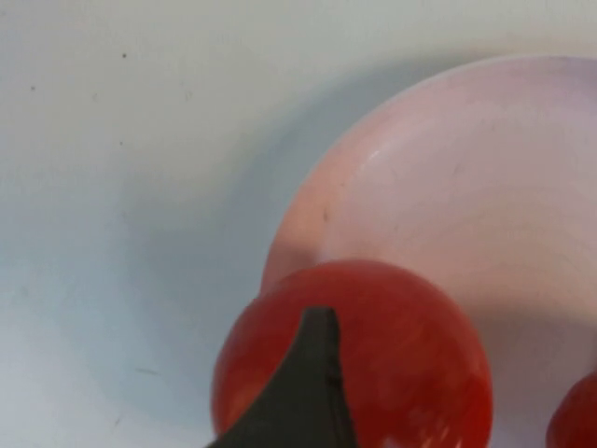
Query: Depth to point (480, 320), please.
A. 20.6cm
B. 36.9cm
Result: A.
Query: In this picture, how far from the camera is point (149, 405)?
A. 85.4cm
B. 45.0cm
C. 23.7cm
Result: C.
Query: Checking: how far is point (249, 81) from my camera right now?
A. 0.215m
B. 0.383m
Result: A.
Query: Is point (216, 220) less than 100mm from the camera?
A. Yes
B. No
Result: B.
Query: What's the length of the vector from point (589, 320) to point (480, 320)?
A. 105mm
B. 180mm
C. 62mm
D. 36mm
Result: D.
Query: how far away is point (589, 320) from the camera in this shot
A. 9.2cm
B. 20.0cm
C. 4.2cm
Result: B.
